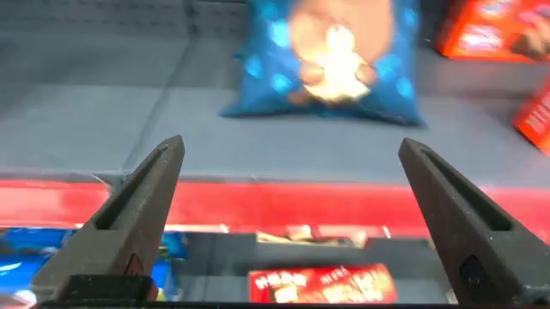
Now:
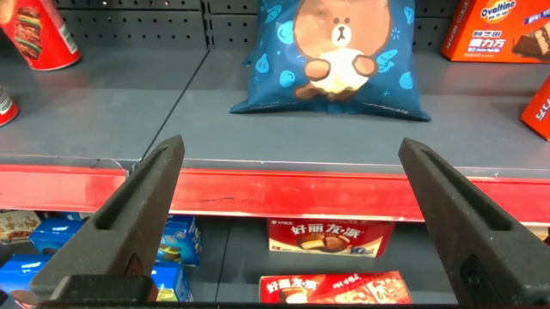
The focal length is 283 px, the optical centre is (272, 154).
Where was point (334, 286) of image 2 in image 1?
[322, 279]
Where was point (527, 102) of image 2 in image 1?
[520, 106]
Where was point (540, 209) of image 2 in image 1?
[531, 221]
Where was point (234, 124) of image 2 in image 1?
[223, 128]
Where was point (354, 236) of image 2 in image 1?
hidden
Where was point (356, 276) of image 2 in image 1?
[343, 269]
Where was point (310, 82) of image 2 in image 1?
[305, 87]
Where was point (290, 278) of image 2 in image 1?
[279, 272]
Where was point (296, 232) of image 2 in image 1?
hidden
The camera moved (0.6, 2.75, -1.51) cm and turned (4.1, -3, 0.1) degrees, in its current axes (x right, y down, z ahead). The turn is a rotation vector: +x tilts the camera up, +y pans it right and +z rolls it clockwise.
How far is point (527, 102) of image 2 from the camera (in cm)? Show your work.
Same point in image 1: (520, 106)
Lens distortion: small
Without the rotation = (520, 106) rotated by (-4.1, 3, -0.1) degrees = (545, 124)
Parallax in y = 124 - 102 = 22 px
Pixels from centre = 124 - 154 = -30 px
Depth = (focal length * move down - pixels from centre * move ahead) / parallax = (283 * 2.75 - (-30) * (-1.51)) / 22 = (778.25 - 45.3) / 22 = 732.95 / 22 = 33.3 cm
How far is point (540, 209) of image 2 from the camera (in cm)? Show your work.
Same point in image 1: (531, 221)
Lens distortion: small
Without the rotation = (531, 221) rotated by (-4.1, 3, -0.1) degrees = (566, 246)
Parallax in y = 246 - 209 = 37 px
Pixels from centre = 246 - 154 = 92 px
Depth = (focal length * move down - pixels from centre * move ahead) / parallax = (283 * 2.75 - 92 * (-1.51)) / 37 = (778.25 - (-138.92)) / 37 = 917.17 / 37 = 24.8 cm
